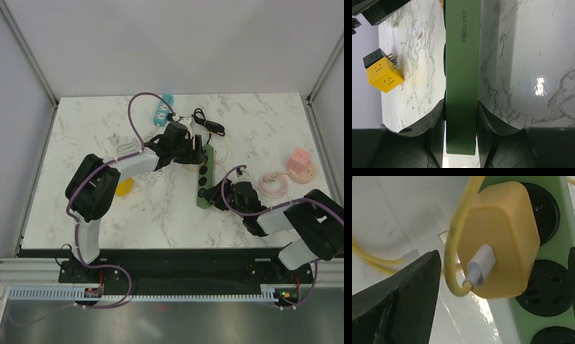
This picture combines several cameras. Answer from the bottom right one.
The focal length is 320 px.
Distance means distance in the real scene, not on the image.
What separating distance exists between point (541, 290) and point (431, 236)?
0.074 metres

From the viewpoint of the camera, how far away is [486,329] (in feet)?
0.729

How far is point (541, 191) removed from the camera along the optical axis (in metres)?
0.155

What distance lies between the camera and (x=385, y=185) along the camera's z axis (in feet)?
0.597

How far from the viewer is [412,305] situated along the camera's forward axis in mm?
111

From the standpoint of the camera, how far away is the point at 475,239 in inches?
5.40

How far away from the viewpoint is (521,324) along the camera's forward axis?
0.644 feet

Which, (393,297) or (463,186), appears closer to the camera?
(393,297)

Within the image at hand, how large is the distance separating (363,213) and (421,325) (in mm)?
87

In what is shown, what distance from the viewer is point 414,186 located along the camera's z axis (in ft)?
0.613

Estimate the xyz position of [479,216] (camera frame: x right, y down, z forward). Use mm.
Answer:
(7, -18, 131)

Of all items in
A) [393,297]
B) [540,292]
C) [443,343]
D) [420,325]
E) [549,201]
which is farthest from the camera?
[443,343]

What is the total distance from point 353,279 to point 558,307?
11.8cm

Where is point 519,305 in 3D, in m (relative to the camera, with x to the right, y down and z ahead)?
(0.033, 0.026, 0.189)

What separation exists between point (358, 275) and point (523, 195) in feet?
0.341

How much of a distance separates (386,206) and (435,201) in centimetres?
2.9

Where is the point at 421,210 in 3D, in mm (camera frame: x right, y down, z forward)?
(-25, -30, 191)

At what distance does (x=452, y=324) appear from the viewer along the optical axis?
0.213 meters

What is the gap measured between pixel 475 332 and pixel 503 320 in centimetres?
2.1

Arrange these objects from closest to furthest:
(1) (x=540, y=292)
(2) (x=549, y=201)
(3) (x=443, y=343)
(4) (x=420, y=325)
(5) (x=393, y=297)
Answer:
(5) (x=393, y=297) < (4) (x=420, y=325) < (2) (x=549, y=201) < (1) (x=540, y=292) < (3) (x=443, y=343)

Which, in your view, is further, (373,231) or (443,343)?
(443,343)

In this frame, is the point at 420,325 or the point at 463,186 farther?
the point at 463,186

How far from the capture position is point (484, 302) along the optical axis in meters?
0.217
